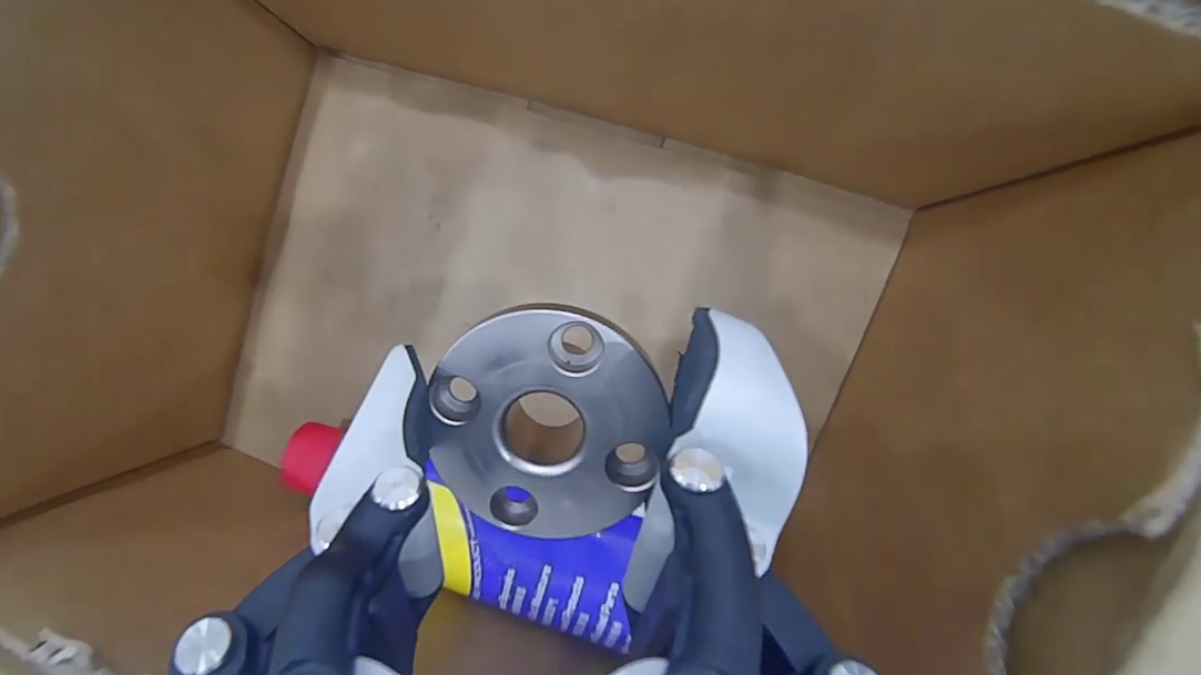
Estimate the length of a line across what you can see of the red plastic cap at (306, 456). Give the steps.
Real size ≈ 3.1 cm
Endpoints: (289, 489), (323, 424)
Size in the image = √((323 − 289)² + (489 − 424)²) = 73 px
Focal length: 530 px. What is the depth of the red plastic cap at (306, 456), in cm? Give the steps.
Depth = focal length × real size ÷ size in the image = 530 × 3.1 ÷ 73 = 22.5 cm
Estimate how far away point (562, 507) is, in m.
0.12
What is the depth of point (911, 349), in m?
0.19
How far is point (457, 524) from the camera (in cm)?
20.0
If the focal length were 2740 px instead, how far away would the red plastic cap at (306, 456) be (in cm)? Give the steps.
Depth = focal length × real size ÷ size in the image = 2740 × 3.1 ÷ 73 = 116.4 cm
